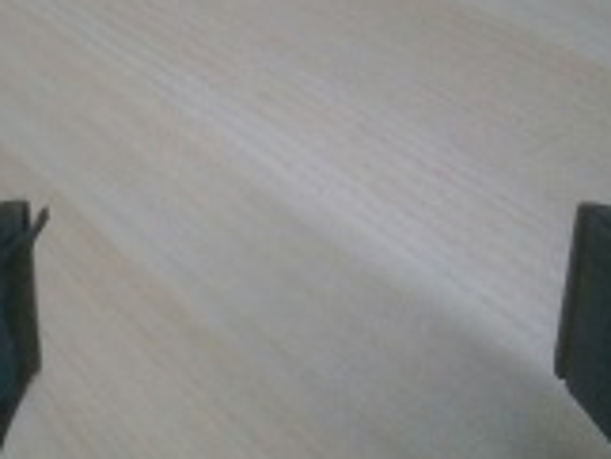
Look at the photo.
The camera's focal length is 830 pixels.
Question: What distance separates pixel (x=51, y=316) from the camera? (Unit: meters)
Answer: 0.160 m

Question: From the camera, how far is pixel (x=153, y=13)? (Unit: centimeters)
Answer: 18.8 cm

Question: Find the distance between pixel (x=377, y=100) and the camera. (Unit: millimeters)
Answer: 164 mm

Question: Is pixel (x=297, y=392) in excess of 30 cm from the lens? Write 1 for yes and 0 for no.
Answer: 0

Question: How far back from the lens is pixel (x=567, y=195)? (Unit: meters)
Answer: 0.147 m

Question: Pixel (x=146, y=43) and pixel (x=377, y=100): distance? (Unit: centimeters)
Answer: 5.7 cm

